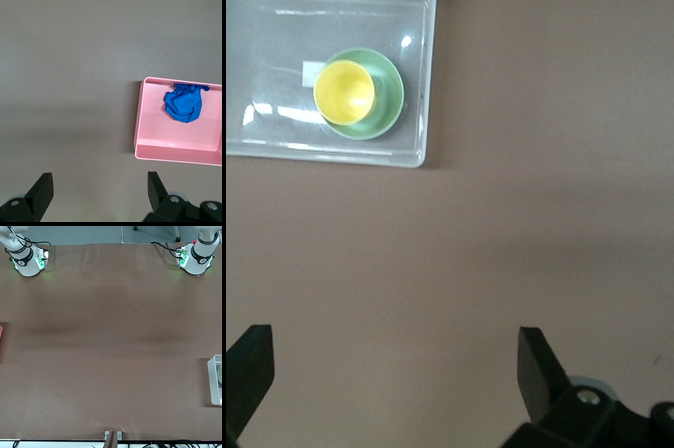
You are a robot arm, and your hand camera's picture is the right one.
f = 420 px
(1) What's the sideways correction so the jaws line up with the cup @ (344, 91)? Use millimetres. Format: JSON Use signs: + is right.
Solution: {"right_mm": -86}
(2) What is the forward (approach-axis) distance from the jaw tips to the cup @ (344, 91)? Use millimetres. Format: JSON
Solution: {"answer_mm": 367}
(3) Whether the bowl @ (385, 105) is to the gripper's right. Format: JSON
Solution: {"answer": false}
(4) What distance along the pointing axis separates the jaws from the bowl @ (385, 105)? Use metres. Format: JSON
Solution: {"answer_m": 0.390}
